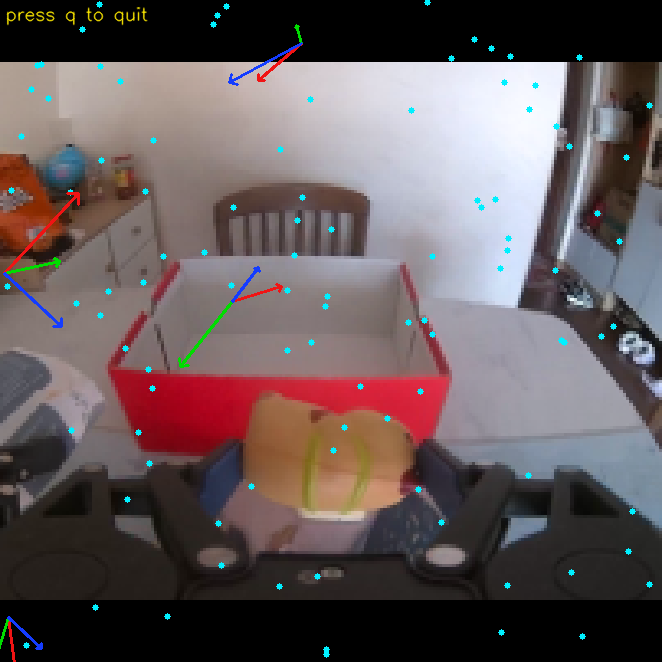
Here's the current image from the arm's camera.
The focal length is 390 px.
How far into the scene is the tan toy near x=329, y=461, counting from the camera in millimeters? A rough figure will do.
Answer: 115 millimeters
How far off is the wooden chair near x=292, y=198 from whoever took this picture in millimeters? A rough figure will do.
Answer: 1093 millimeters
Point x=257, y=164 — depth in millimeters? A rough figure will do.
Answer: 1100 millimeters
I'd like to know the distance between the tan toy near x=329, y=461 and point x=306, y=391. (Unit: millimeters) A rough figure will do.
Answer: 178 millimeters
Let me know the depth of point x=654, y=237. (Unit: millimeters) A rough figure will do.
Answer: 1662 millimeters
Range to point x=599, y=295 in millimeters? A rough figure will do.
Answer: 2270 millimeters
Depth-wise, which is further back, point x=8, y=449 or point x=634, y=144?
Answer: point x=634, y=144
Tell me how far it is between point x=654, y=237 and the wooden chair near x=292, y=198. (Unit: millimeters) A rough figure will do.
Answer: 2133 millimeters
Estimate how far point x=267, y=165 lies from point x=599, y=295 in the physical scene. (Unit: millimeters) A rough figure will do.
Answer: 2417 millimeters
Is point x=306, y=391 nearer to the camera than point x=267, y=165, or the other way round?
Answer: point x=306, y=391
